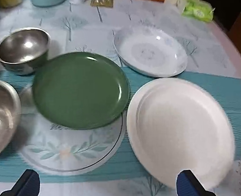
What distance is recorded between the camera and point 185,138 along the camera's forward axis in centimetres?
31.6

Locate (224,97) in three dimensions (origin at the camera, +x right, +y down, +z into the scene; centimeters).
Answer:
(25.8, -0.9, 40.9)

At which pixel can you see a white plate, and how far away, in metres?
(180, 128), 0.326 metres

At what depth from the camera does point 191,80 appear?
41.3 centimetres

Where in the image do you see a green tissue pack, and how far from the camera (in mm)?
(197, 8), 622 mm

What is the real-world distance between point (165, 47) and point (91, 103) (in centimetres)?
25.8

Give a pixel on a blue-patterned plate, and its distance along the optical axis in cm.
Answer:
(150, 54), 43.1 cm

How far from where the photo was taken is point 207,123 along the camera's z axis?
1.136 feet

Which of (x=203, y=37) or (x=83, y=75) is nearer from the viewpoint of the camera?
(x=83, y=75)

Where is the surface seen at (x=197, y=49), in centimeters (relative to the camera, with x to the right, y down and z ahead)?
(22.4, -14.5, 50.2)

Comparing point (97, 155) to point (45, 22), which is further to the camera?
point (45, 22)

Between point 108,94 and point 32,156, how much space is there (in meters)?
0.168

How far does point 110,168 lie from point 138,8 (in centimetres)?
53.0

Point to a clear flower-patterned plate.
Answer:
(71, 153)

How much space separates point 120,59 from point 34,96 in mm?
202

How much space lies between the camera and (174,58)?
0.436 metres

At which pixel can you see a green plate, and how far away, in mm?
(80, 90), 328 mm

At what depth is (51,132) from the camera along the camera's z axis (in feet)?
0.908

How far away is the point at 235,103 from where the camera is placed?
1.335 feet

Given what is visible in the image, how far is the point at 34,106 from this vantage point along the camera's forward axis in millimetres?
298

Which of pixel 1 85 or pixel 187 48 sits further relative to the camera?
pixel 187 48

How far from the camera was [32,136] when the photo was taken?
0.872 feet
